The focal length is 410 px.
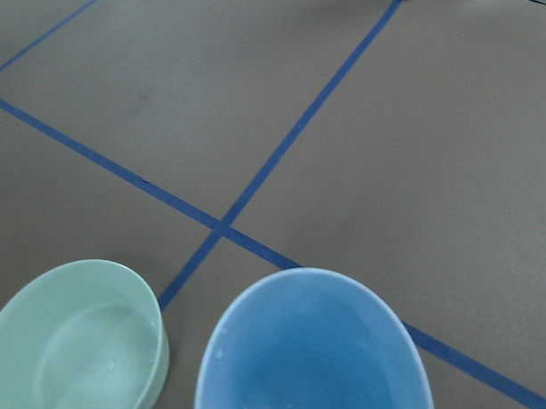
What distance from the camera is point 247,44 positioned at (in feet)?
1.562

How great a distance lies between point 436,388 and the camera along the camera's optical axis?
0.250 meters

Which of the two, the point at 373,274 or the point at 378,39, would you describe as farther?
the point at 378,39

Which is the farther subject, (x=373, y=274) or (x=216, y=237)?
(x=216, y=237)

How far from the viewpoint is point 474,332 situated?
26.6 cm

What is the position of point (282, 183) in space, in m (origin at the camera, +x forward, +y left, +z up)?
(0.355, -0.008, 0.018)

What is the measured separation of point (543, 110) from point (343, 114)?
0.176m

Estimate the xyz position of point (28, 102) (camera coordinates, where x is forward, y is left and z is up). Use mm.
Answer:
(466, 280, 117)

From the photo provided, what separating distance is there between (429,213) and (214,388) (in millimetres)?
215

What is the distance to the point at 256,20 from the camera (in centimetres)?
50.2

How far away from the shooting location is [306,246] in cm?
31.6

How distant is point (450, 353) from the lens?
0.854 ft

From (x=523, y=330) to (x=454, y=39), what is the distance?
12.24 inches

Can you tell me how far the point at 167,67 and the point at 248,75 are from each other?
0.099 metres

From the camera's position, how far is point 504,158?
34.0 centimetres

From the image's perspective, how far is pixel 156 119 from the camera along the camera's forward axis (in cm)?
42.1

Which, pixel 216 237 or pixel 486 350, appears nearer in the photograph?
pixel 486 350

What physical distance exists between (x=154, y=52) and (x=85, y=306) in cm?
32.6

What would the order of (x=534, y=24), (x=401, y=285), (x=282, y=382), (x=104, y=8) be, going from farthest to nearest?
(x=104, y=8) > (x=534, y=24) > (x=401, y=285) > (x=282, y=382)

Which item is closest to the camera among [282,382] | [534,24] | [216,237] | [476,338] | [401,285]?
[282,382]

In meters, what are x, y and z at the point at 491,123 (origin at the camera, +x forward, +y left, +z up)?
(0.363, -0.193, 0.072)

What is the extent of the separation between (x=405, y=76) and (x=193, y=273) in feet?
0.930

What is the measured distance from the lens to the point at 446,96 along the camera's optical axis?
0.390m
